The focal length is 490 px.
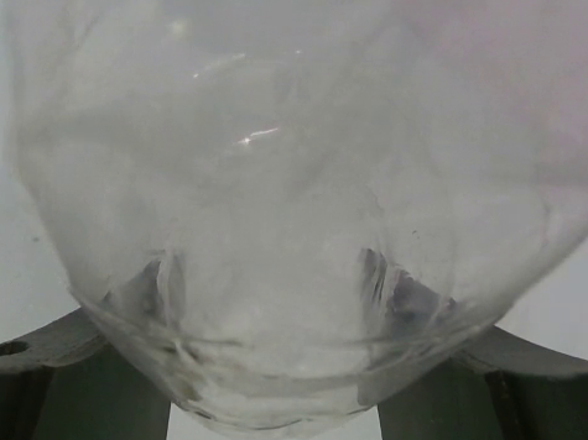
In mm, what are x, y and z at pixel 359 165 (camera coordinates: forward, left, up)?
(424, -57, 48)

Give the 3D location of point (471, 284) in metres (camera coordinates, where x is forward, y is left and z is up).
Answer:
(0.430, -0.155, -0.057)

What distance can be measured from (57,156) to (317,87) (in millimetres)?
227

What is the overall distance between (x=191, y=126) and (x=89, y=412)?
32.2 centimetres

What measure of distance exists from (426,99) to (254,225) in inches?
9.07

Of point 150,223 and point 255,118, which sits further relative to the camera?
point 255,118

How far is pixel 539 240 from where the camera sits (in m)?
0.484

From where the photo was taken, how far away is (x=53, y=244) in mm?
297

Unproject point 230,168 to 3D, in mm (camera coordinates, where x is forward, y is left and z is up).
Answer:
(374, 49, 40)

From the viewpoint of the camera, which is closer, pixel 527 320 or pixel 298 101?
pixel 298 101

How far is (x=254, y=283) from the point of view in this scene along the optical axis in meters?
0.345

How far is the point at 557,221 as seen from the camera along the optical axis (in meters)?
0.502

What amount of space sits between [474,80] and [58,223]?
0.419m

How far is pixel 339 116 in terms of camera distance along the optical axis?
432 mm

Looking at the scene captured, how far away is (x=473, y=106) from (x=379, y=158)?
0.445ft

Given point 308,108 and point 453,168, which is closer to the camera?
point 308,108

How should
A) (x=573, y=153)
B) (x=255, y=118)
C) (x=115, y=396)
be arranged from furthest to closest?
(x=573, y=153) → (x=255, y=118) → (x=115, y=396)

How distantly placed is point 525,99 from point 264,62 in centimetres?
28.8

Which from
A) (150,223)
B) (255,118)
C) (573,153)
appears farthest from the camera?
(573,153)

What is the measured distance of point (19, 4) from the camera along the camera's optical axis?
0.349m

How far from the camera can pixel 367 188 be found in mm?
419

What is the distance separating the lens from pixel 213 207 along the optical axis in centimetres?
35.6

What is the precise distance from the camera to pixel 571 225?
51.2cm
